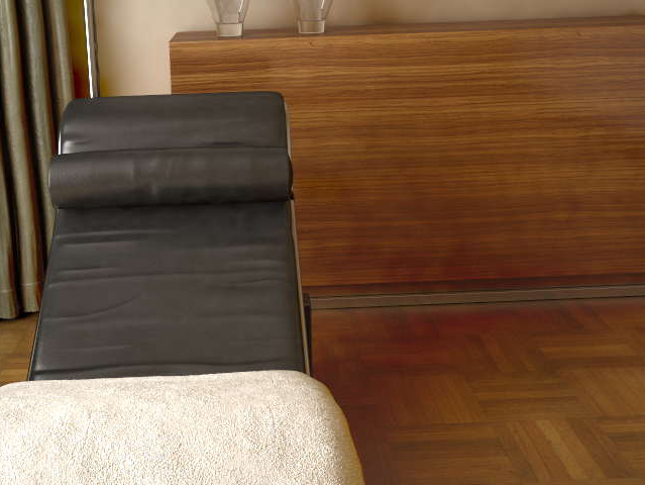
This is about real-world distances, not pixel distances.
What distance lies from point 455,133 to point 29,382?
1.69 metres

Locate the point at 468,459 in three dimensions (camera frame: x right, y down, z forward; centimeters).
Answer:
(33, 49, 215)

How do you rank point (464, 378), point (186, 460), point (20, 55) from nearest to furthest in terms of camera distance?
point (186, 460) < point (464, 378) < point (20, 55)

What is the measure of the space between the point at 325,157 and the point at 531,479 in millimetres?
1177

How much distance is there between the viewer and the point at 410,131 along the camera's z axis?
284cm

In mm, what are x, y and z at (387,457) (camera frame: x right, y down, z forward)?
(146, 490, 2155)

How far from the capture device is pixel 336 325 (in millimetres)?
2873

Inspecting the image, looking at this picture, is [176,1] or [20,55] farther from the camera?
[176,1]

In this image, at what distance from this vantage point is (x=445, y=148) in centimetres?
286

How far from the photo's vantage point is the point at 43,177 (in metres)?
2.88

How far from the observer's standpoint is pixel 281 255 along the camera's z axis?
205 cm

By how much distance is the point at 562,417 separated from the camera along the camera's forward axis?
7.64 feet

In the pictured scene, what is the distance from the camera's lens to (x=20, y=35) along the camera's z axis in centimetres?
277

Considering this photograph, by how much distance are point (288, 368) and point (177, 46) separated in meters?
1.25

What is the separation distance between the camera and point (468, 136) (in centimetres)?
286

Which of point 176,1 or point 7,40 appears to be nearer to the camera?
point 7,40

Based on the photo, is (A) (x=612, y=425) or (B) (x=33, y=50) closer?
(A) (x=612, y=425)

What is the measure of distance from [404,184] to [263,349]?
1151 millimetres

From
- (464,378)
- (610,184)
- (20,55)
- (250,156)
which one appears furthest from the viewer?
(610,184)

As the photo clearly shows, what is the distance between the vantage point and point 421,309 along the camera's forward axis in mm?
2993

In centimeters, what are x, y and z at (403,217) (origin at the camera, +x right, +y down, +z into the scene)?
(26, -8, 292)

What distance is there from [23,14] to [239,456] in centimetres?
202

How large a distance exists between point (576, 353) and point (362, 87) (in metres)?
1.00
